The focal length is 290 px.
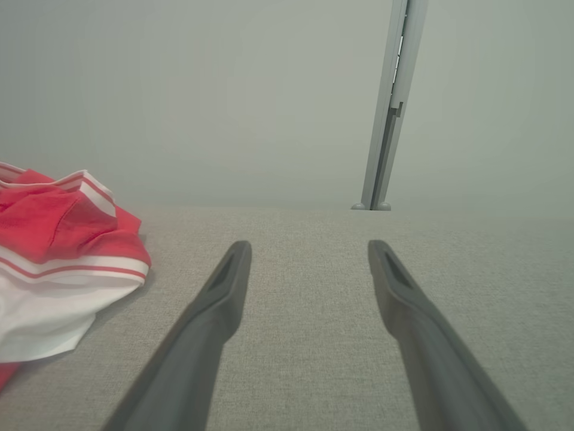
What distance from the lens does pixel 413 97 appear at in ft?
2.214

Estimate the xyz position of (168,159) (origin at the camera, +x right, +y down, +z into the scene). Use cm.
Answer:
(-27.7, -13.1, 71.6)

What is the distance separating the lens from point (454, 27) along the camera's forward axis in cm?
60.7

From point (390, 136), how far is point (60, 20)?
727mm

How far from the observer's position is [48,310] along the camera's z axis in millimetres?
217

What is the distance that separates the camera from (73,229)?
0.768ft

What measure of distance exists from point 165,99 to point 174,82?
40 mm

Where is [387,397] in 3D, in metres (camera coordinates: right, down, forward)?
(0.069, 0.127, 0.190)

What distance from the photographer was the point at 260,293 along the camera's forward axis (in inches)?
10.75

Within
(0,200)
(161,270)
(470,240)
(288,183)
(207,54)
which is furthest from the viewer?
(288,183)

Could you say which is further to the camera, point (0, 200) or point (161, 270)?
point (161, 270)

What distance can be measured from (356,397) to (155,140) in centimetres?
68.0

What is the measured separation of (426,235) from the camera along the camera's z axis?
385 mm

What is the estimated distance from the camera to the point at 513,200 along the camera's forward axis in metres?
0.781

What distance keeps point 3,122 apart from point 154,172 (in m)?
0.322

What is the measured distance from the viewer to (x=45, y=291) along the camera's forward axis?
0.223 metres

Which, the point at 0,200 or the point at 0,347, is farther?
the point at 0,200

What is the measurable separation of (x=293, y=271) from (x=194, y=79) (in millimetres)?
525

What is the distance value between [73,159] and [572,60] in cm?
119.5

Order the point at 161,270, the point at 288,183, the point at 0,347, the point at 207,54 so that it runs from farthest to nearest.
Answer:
the point at 288,183, the point at 207,54, the point at 161,270, the point at 0,347

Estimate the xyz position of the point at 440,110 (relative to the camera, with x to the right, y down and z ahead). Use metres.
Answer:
(0.373, -0.257, 0.684)

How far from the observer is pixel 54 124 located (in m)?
0.672

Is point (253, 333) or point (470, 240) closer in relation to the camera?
point (253, 333)
